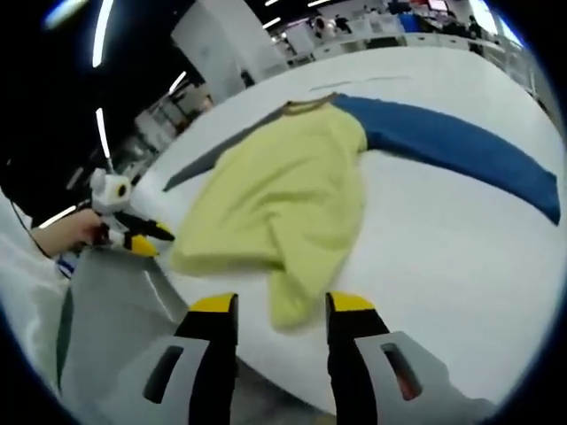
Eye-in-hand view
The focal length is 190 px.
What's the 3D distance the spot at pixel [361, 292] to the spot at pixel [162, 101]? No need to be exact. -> Around 6333 mm.
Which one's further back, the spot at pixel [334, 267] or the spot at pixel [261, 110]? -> The spot at pixel [261, 110].
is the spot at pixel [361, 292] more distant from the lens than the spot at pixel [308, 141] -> No.
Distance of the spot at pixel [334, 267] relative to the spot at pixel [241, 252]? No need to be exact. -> Around 87 mm.
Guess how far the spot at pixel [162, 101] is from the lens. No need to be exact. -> Around 4085 mm.
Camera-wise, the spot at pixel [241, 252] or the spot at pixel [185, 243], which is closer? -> The spot at pixel [241, 252].
